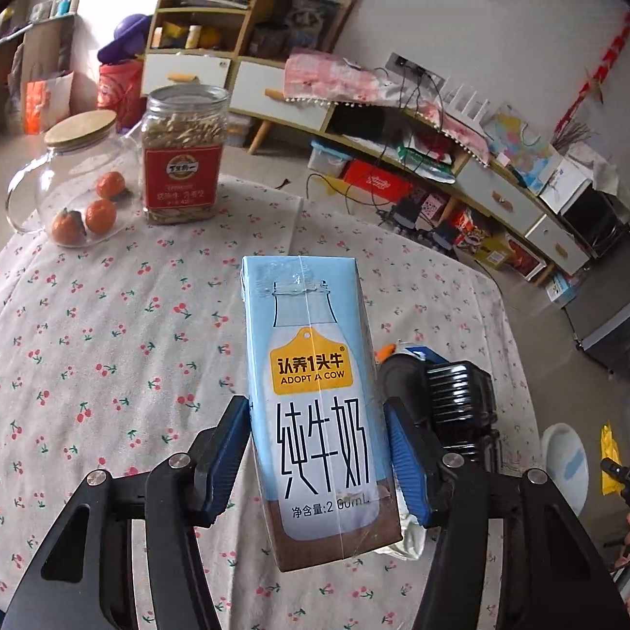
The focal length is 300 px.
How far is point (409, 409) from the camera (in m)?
0.182
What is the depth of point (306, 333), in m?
0.095
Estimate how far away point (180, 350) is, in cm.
22.9
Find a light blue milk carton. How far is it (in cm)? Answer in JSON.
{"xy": [318, 420], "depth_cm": 8.8}
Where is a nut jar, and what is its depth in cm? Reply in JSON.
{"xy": [186, 117], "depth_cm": 20.9}
